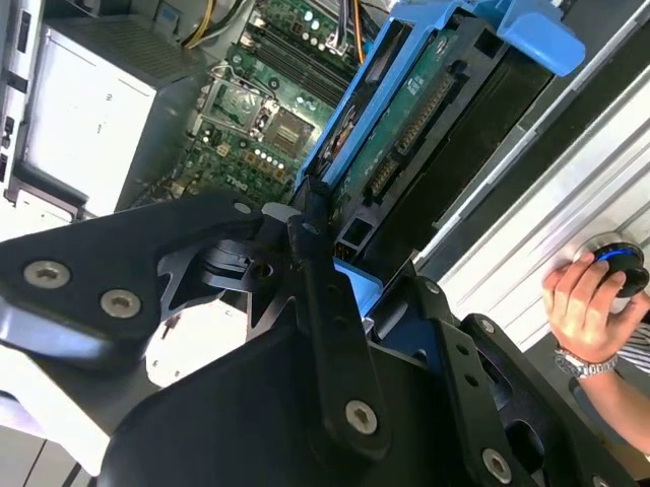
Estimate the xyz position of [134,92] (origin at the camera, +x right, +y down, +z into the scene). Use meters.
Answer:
(-0.136, -0.106, 0.286)

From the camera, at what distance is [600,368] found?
523mm

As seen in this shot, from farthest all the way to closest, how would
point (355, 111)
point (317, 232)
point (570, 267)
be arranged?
point (570, 267) → point (355, 111) → point (317, 232)

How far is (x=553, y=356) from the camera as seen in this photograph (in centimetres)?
59.9

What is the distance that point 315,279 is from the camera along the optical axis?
95 mm

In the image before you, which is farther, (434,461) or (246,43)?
(246,43)

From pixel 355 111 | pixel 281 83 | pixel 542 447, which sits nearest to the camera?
pixel 542 447

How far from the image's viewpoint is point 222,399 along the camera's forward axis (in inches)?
2.58

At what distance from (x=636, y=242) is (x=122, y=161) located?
0.56 metres

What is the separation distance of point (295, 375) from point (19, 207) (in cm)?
35.7

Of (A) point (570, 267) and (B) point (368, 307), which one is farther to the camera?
(A) point (570, 267)

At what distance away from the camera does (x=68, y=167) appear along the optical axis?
0.32 metres

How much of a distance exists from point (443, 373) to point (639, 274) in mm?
490

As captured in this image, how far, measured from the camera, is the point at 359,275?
0.422 ft

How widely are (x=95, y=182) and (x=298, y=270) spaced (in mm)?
292

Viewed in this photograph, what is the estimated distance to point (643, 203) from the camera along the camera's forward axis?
0.46 metres

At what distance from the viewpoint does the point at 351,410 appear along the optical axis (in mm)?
67

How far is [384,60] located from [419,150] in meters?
0.07

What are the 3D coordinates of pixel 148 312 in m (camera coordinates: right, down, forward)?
(-0.031, 0.013, 0.071)

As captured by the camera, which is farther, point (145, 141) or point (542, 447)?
point (145, 141)

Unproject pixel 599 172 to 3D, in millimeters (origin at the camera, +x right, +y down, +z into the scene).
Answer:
(308, -75, 444)

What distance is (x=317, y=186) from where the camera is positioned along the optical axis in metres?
0.15

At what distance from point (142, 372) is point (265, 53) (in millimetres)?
381
